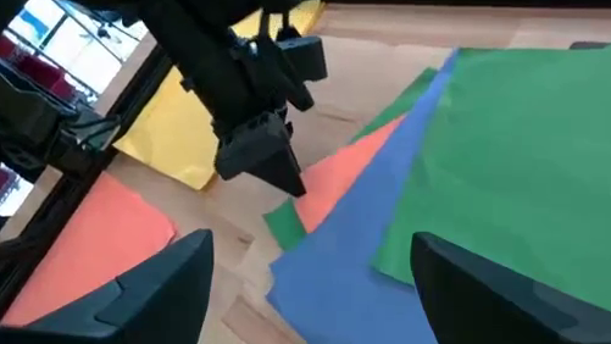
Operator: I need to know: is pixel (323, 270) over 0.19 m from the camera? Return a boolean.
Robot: True
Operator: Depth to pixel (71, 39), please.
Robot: 240.0 cm.
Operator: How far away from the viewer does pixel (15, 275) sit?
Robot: 55.3 cm.
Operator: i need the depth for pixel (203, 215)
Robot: 45.7 cm.
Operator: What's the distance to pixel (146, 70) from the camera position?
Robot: 66.0 cm.
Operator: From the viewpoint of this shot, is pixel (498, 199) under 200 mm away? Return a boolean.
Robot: False
